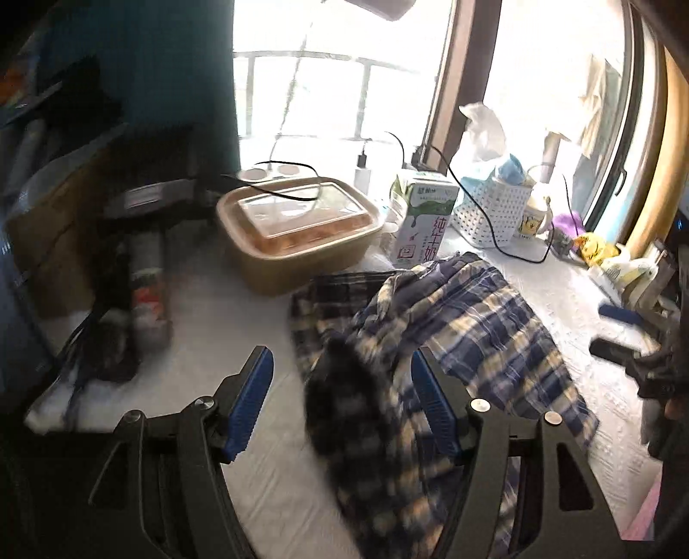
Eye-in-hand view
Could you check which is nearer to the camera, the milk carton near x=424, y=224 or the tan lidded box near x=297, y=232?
tan lidded box
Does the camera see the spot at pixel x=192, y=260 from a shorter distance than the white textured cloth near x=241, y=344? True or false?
false
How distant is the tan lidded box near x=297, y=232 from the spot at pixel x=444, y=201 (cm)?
16.3
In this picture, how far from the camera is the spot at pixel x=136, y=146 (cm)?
18.9
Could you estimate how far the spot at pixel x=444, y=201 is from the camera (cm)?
26.6
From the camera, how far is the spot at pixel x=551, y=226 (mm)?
411
